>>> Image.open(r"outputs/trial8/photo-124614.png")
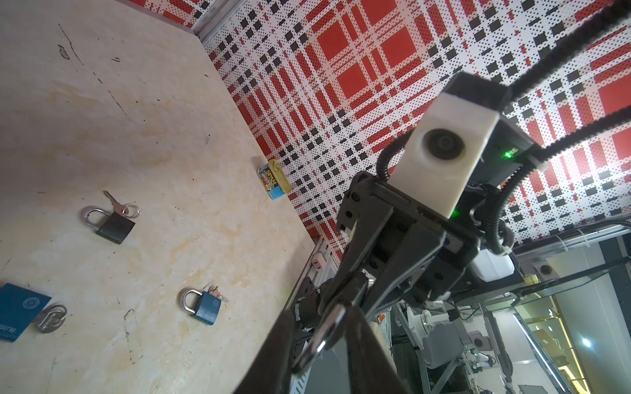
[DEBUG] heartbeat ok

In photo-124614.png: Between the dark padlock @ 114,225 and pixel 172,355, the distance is 0.18 meters.
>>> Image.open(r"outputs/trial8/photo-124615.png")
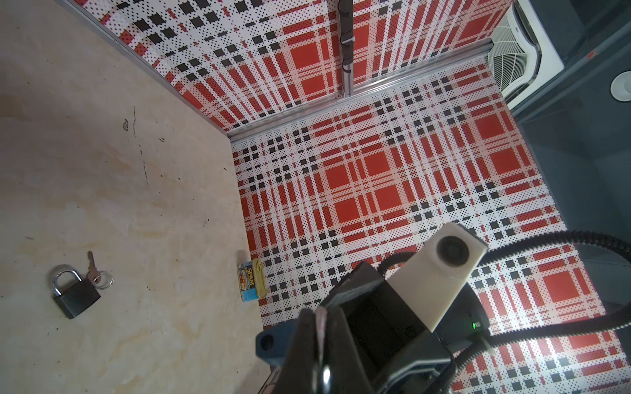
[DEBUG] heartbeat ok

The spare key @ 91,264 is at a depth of 0.28 meters.
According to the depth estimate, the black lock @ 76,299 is 0.25 meters from the camera.
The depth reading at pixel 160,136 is 0.46 meters.
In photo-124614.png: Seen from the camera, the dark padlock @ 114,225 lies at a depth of 0.29 meters.
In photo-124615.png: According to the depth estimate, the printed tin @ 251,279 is 0.60 meters from the camera.
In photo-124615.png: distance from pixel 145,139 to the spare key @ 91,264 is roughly 0.23 meters
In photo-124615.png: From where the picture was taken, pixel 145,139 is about 0.42 meters away.
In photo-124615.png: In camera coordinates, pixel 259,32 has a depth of 0.52 meters.
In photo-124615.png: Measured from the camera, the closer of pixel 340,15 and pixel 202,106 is pixel 340,15.
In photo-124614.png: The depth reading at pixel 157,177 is 0.38 meters.
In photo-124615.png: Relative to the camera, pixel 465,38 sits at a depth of 0.71 meters.
